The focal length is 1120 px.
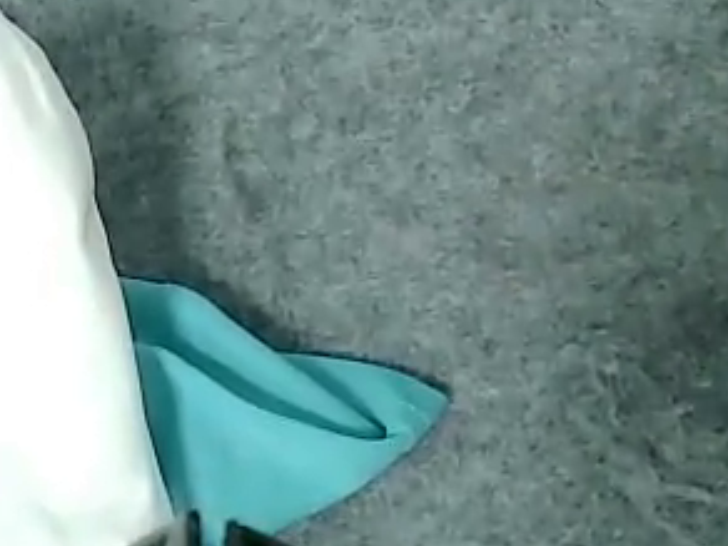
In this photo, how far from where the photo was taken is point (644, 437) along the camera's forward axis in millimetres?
281

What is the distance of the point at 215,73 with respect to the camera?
33.2 cm

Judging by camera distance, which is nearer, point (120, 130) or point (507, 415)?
point (507, 415)

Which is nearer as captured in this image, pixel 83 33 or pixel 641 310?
pixel 641 310

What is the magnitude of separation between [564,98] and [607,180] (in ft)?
0.09

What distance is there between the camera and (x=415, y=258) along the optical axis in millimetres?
305

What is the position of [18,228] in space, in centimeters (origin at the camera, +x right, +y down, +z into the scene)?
(-8.3, -1.1, 26.8)

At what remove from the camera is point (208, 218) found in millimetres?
319

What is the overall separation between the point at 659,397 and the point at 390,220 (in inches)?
3.32

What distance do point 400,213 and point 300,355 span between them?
48 mm

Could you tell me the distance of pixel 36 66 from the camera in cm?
28.1

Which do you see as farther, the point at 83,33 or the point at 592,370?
the point at 83,33

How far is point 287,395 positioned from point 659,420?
0.305ft

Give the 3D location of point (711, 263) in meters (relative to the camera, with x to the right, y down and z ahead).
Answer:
(0.087, -0.002, 0.290)

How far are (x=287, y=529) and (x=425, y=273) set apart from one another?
3.04 inches

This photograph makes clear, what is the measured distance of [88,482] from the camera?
261 millimetres

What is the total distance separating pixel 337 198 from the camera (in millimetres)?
314

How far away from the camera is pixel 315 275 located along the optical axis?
1.012 ft

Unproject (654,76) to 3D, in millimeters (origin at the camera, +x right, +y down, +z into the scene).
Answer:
(76, -51, 307)

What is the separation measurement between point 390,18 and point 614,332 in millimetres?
110

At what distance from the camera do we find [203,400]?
28.6 cm
